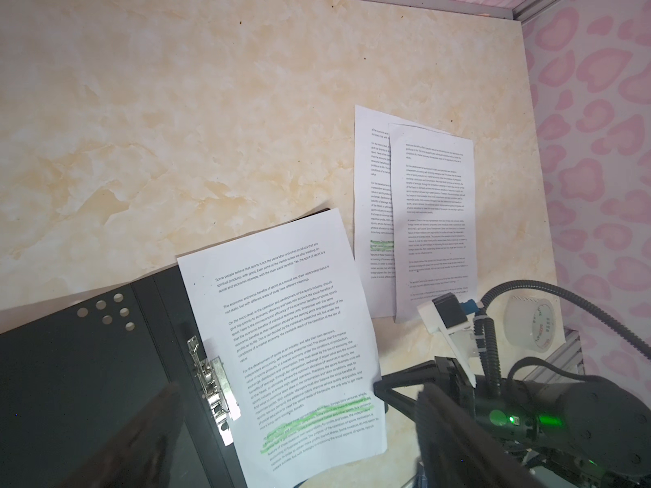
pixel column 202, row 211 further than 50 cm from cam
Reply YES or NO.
NO
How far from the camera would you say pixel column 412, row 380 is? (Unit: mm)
336 mm
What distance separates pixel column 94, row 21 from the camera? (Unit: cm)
25.1 cm
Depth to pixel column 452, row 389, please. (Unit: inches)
12.4 in
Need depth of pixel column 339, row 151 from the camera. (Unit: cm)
39.7 cm
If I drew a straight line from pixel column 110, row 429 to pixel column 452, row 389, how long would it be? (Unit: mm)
356 mm
